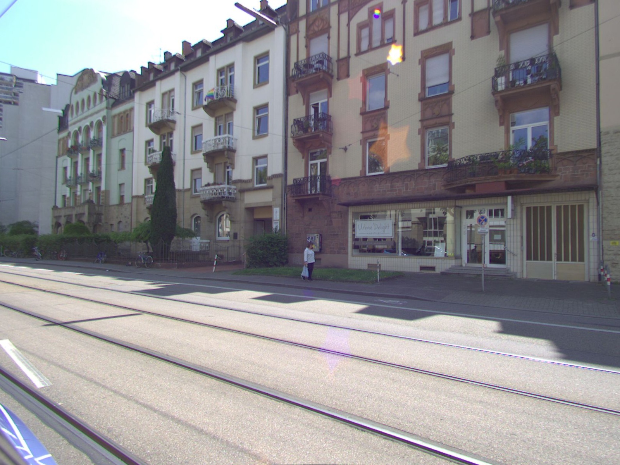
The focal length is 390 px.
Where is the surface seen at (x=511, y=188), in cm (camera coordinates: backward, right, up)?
(-1660, 875, 186)

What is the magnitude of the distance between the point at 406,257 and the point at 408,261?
22 cm

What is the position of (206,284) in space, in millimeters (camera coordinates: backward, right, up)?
(-15467, -4115, -2003)

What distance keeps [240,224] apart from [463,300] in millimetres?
18490

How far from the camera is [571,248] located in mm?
15319

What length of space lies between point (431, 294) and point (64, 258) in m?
30.2

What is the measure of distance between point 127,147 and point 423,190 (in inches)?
1229

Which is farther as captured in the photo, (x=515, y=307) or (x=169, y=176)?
(x=169, y=176)

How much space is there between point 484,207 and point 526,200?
1.98m

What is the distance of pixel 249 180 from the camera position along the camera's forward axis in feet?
89.4

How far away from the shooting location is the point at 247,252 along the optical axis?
2725 centimetres

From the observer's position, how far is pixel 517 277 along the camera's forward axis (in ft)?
53.2

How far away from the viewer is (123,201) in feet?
129

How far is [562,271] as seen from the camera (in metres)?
15.5

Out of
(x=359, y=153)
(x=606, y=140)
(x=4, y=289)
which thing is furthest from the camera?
(x=359, y=153)

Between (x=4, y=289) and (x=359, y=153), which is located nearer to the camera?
(x=4, y=289)

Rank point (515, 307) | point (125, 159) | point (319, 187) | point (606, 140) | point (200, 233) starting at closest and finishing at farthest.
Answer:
1. point (515, 307)
2. point (606, 140)
3. point (319, 187)
4. point (200, 233)
5. point (125, 159)

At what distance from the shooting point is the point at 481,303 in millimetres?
11046

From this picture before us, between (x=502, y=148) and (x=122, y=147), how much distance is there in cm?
3574

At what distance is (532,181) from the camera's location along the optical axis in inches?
631

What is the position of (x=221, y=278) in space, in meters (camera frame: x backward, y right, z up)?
(-17.93, -4.06, -2.05)

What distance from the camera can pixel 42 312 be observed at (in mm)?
8177

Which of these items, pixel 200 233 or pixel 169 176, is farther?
pixel 200 233
